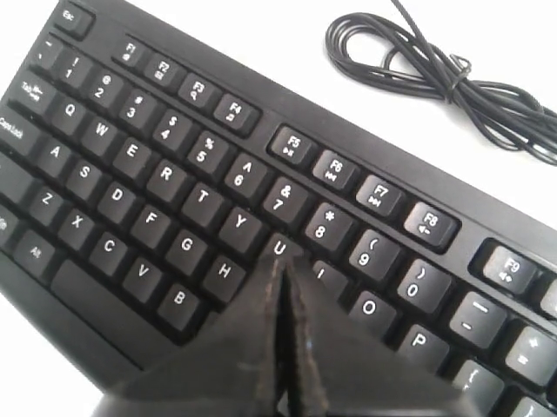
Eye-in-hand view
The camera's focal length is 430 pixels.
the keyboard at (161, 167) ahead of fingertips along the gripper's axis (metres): 0.070
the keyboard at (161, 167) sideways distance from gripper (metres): left: 0.049
